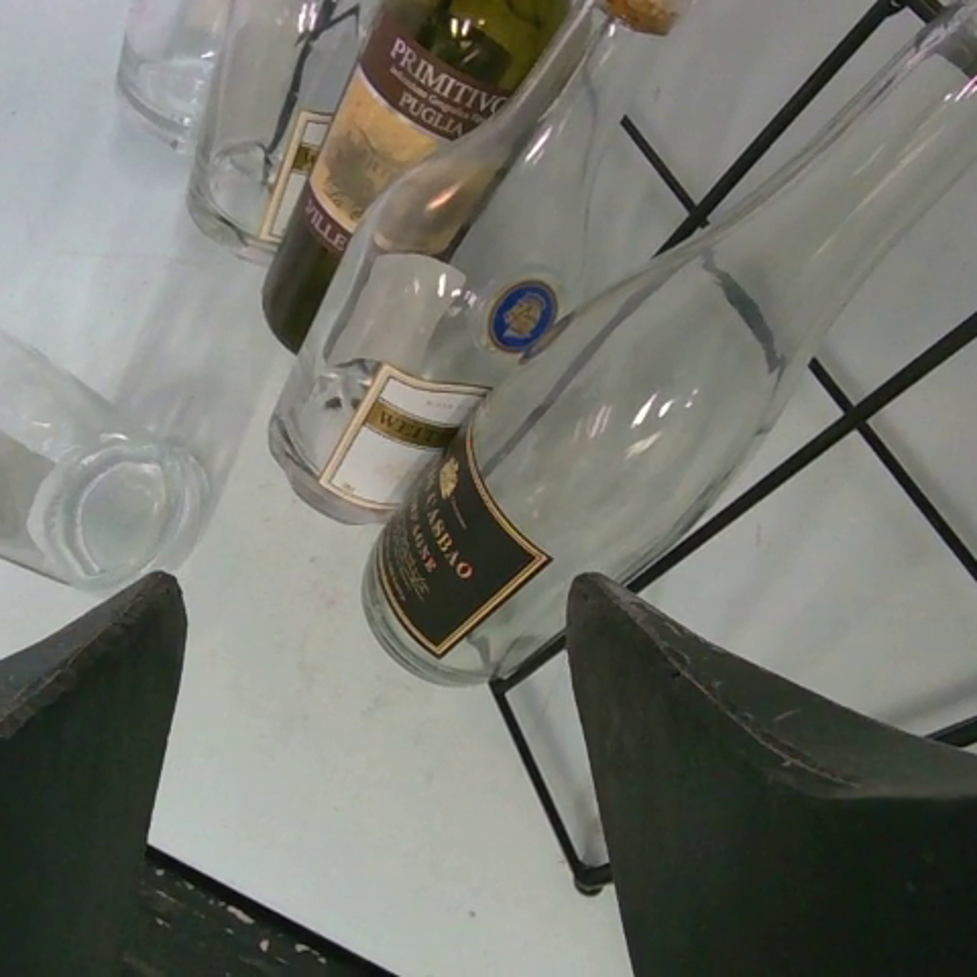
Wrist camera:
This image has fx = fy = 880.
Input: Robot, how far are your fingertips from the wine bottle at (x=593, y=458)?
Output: The gap is 0.144 m.
